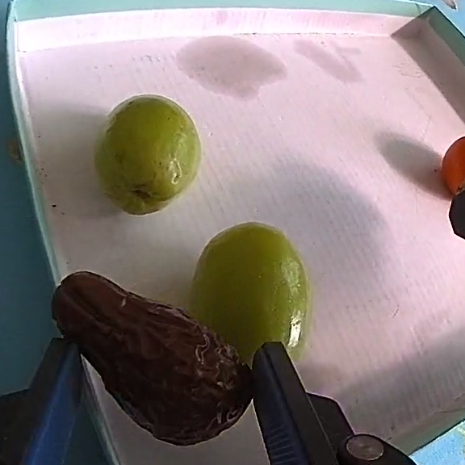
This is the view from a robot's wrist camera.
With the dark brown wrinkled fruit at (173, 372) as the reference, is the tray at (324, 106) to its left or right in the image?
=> right
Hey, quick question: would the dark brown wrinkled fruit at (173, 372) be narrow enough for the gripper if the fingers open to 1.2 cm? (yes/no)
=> no
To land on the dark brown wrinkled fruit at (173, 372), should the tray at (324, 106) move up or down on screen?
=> down
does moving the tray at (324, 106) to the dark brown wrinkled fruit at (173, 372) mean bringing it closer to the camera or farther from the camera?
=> closer
